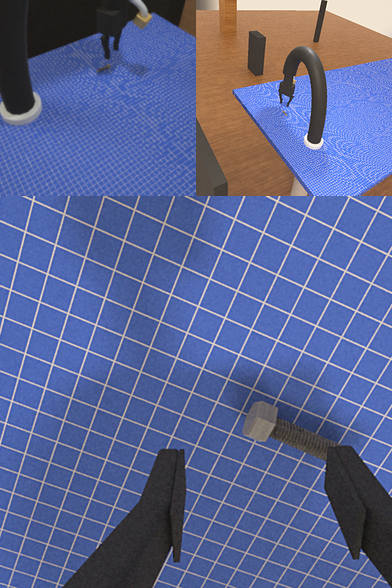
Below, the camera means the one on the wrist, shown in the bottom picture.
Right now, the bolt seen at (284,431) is 0.041 meters from the gripper tips.
